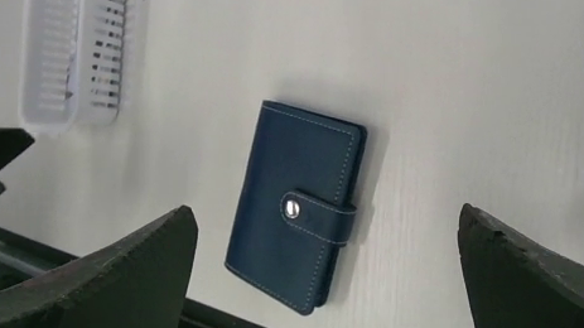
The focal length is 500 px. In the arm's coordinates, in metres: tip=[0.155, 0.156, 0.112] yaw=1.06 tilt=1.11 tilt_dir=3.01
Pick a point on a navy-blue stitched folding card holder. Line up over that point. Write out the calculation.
Navy-blue stitched folding card holder: pixel (295, 213)
Where the gripper would land: (459, 215)
Gap right in the picture ≈ -0.086 m
Gap up in the picture ≈ 0.000 m
Picture right, in the arm's axes = (cos(yaw), sin(yaw)) = (cos(1.06), sin(1.06)) = (0.489, 0.872)
Picture up, in the arm's axes = (-sin(yaw), cos(yaw)) = (-0.872, 0.489)
Move = gap right · picture right + gap up · picture up = -0.086 · (0.489, 0.872) + 0.000 · (-0.872, 0.489) = (-0.042, -0.075) m
New position = tip + move = (0.155, 0.156) + (-0.042, -0.075) = (0.113, 0.081) m
Length of the move = √((-0.042)² + (-0.075)²) = 0.086 m
Lined up already (within 0.02 m)? 0.086 ≥ 0.02, so no
